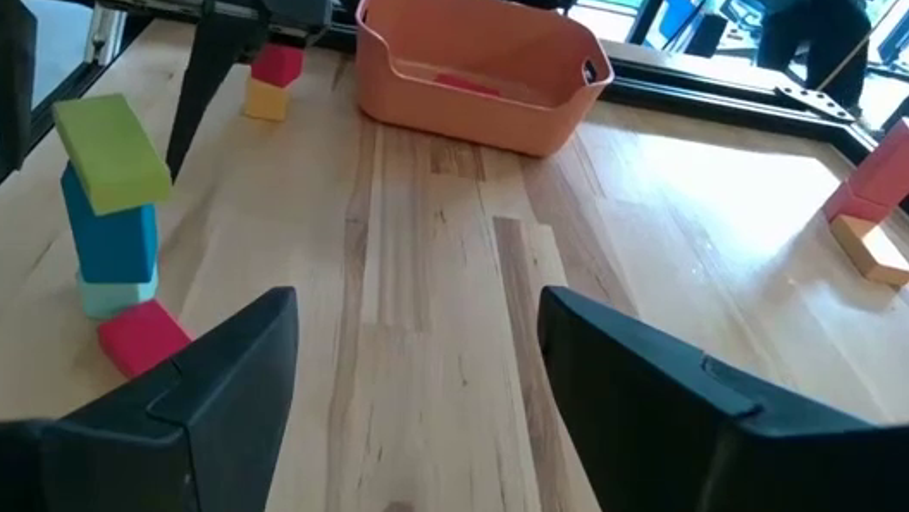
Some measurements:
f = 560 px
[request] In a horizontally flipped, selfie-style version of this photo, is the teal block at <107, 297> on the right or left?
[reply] right
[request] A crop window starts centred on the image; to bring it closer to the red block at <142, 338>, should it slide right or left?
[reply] left
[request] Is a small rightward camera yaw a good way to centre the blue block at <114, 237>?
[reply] no
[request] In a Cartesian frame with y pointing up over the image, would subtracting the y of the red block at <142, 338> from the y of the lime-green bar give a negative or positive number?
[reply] positive
